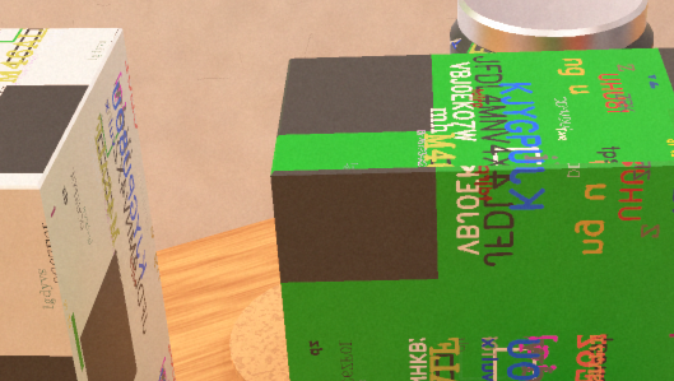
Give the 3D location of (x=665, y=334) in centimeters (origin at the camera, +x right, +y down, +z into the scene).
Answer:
(7.8, 3.4, 32.2)

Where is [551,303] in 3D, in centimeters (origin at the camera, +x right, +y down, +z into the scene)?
(5.0, 2.7, 31.9)

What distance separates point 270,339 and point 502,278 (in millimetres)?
254

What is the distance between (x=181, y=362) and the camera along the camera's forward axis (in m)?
0.555

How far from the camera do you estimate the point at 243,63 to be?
3.112 feet

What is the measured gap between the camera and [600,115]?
0.317 metres

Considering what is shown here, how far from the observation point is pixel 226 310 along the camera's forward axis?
58.3 centimetres

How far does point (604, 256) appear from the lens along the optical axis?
0.311m

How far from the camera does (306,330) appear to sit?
32.6 cm

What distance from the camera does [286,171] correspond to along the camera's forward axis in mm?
303

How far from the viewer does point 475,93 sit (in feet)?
1.081
